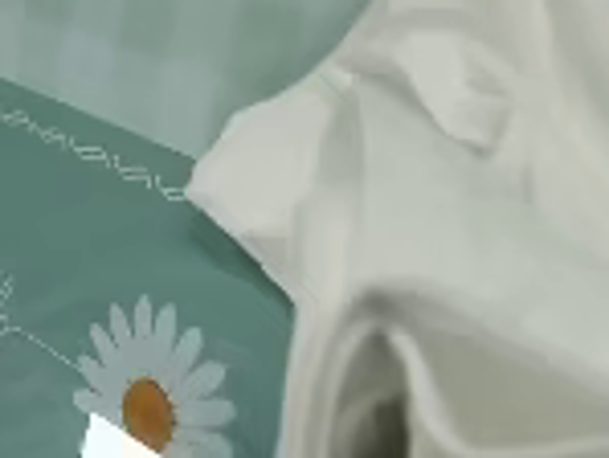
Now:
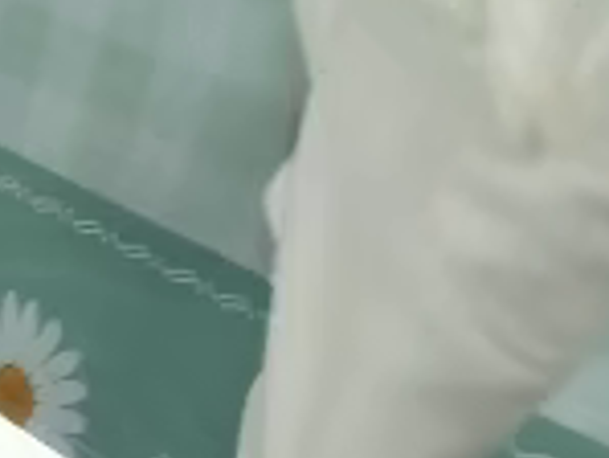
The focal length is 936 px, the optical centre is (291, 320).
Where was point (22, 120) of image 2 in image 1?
[152, 98]
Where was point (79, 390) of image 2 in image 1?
[225, 410]
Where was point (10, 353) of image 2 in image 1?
[144, 366]
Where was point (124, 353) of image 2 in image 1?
[276, 365]
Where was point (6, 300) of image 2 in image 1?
[138, 305]
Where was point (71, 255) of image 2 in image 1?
[211, 251]
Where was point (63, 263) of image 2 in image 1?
[202, 261]
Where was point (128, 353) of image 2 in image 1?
[281, 365]
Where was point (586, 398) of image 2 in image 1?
out of view
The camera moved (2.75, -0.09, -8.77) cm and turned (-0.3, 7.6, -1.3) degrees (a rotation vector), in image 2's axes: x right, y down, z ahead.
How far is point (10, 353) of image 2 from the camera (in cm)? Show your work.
In image 1: (144, 366)
Lens distortion: small
Without the rotation = (144, 366) rotated by (0.3, -7.6, 1.3) degrees = (12, 358)
Disparity in y = 358 - 353 = 5 px, too small to triangulate
Depth by eye ≈ 57.2 cm
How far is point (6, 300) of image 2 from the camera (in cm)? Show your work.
In image 1: (138, 305)
Lens distortion: small
Without the rotation = (138, 305) rotated by (0.3, -7.6, 1.3) degrees = (7, 295)
Disparity in y = 295 - 300 = -5 px, too small to triangulate
Depth by eye ≈ 57.0 cm
